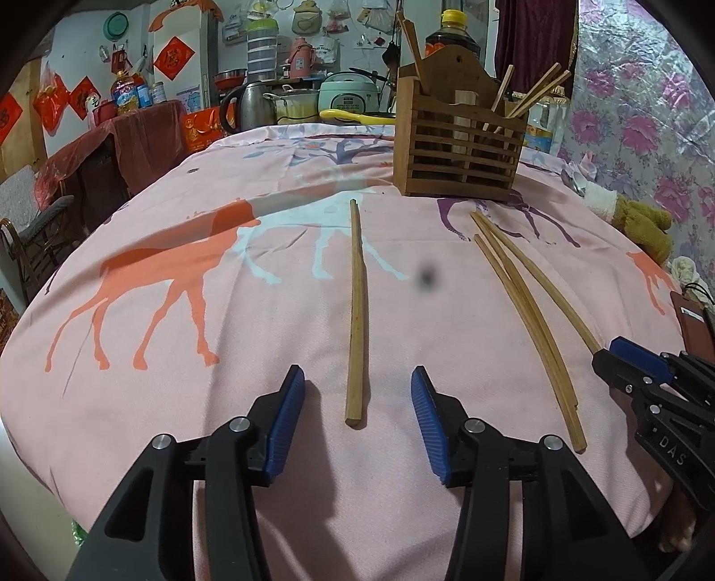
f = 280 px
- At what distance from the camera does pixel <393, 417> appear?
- About 11.2 cm
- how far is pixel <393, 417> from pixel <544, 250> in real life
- About 22.6 cm
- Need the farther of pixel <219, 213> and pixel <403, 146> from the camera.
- Pixel <403, 146>
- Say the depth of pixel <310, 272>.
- About 18.1 cm
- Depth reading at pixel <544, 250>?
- About 22.3 cm
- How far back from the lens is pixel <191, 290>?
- About 16.4 cm
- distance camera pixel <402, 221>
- About 23.9 cm
